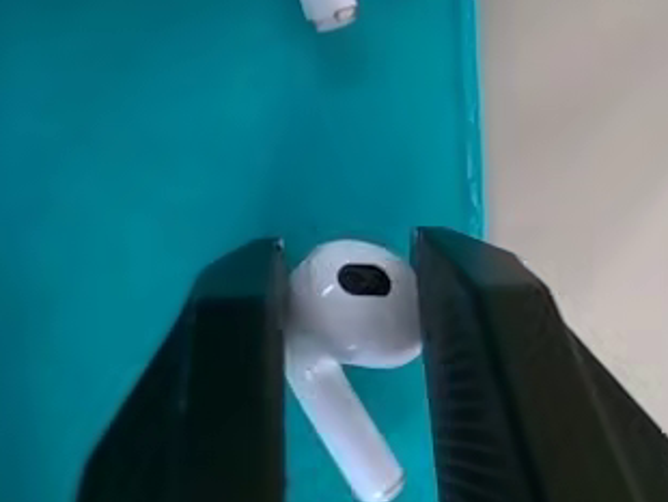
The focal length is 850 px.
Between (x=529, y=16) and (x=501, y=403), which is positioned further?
(x=529, y=16)

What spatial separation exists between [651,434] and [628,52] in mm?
87

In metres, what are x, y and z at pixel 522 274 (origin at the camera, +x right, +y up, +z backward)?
(0.018, -0.002, -0.080)

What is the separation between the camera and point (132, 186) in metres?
0.121

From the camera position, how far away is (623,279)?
14.5 cm

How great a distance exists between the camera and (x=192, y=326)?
0.074 m

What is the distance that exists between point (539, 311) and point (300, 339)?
0.106 ft

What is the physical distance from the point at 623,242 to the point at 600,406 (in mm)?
82

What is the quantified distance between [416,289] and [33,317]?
0.182 ft

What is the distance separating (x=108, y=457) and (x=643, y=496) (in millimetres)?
40

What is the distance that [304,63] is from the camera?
12.3 cm

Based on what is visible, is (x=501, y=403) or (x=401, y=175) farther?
(x=401, y=175)

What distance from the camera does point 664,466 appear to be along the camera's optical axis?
6.7cm

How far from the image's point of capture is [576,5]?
135 millimetres

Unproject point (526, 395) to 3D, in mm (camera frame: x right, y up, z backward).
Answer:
(15, -11, -67)

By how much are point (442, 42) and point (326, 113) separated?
0.069 ft

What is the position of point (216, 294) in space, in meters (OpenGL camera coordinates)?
(-0.011, -0.004, -0.078)

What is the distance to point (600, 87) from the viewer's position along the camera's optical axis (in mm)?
138

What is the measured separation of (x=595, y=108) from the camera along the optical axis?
13.9 cm

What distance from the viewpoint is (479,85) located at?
0.431ft
